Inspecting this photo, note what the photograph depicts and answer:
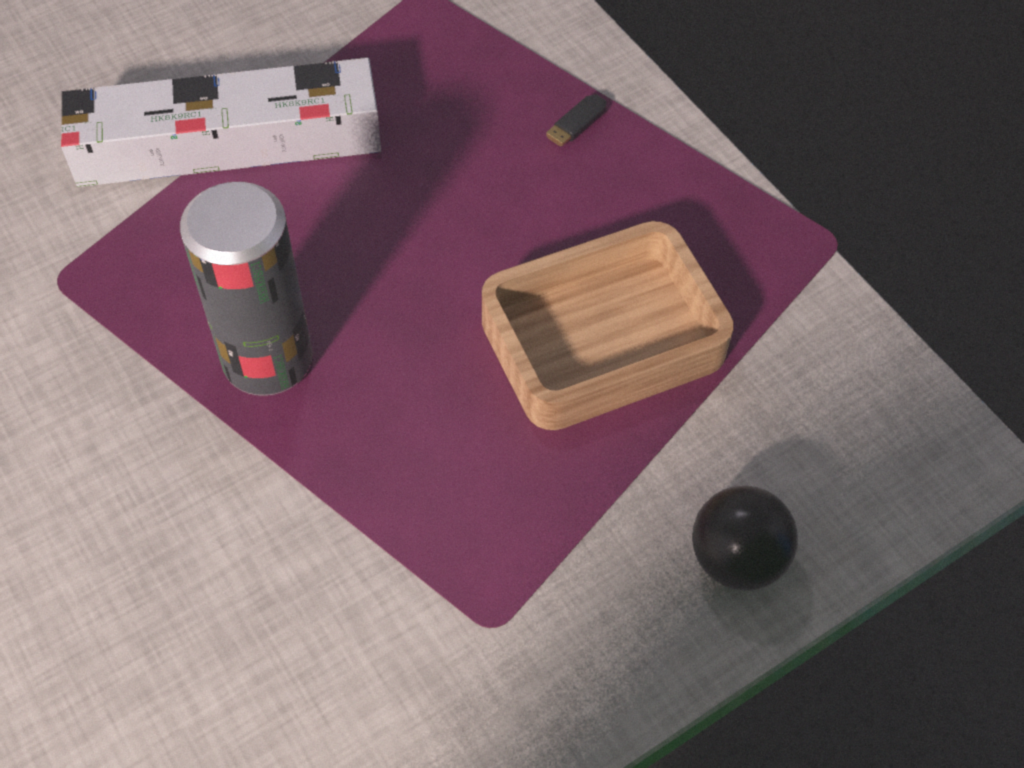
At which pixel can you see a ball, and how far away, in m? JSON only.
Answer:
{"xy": [745, 538], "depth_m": 0.684}

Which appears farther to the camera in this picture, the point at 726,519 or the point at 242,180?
the point at 242,180

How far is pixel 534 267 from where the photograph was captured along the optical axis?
79.7 centimetres

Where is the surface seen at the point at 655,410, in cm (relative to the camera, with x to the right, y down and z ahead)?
(8.3, 1.5, 78.2)

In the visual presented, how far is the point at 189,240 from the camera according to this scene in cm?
67.6

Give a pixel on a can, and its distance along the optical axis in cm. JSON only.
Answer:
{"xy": [248, 286], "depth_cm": 68.9}

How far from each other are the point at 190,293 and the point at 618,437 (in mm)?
275

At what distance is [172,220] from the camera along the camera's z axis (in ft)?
2.79

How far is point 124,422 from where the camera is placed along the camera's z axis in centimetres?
77.4

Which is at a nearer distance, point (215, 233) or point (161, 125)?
point (215, 233)

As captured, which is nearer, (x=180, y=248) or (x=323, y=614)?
(x=323, y=614)

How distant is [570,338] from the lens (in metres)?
0.80

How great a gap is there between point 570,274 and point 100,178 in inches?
12.10

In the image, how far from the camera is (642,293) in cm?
82.2

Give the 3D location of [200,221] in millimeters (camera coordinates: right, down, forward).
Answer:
(-157, -82, 680)

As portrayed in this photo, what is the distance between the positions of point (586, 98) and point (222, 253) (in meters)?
0.32

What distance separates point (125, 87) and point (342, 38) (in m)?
0.16

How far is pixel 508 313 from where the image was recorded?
0.81 meters

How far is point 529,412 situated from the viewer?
772mm
